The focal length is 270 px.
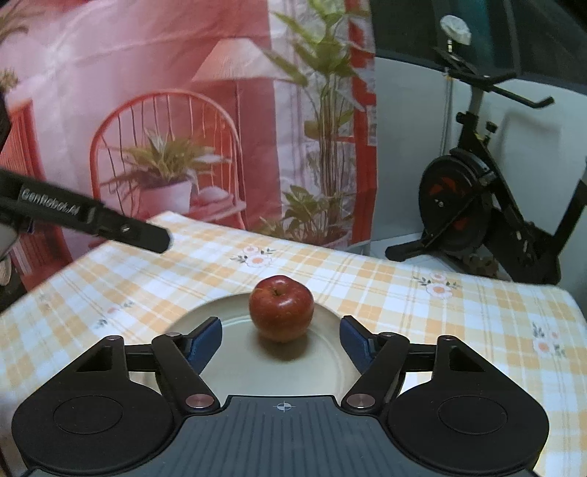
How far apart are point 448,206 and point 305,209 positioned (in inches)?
29.03

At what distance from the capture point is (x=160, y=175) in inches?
25.09

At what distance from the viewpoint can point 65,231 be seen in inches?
22.15

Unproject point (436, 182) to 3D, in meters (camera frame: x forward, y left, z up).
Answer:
(1.144, -0.752, 0.360)

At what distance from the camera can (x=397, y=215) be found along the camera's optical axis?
56.46 inches

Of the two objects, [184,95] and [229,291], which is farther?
[184,95]

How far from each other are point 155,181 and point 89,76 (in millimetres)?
349

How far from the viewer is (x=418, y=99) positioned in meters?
1.133

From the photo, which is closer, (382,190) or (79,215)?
(79,215)

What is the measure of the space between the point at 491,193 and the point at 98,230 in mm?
1241

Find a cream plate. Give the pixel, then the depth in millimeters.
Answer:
(330, 370), 227 millimeters

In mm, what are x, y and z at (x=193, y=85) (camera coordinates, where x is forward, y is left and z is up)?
(566, 221, 431)

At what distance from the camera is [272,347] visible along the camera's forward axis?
260mm

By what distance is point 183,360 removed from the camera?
0.249 feet

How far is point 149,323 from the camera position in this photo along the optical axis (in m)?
0.302

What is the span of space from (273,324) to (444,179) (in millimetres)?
1213

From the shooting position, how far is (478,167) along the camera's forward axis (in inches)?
34.00

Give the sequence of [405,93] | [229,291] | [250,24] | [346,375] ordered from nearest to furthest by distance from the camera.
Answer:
[346,375]
[229,291]
[250,24]
[405,93]
